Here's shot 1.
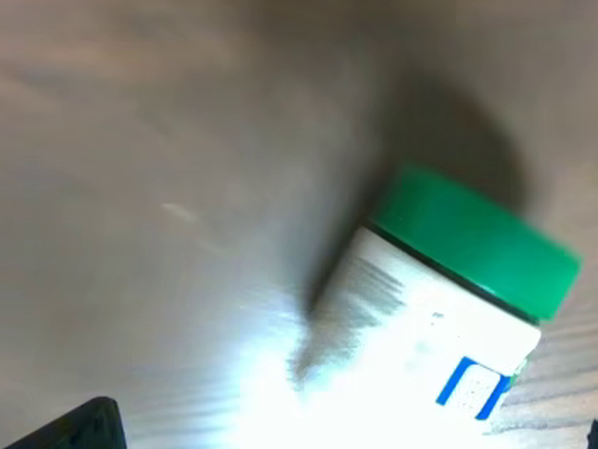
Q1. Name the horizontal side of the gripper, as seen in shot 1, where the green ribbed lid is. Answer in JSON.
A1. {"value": "right"}

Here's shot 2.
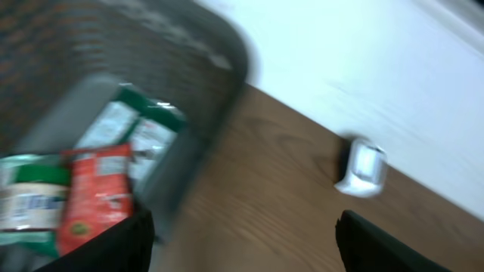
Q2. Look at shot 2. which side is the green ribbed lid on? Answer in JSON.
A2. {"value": "left"}

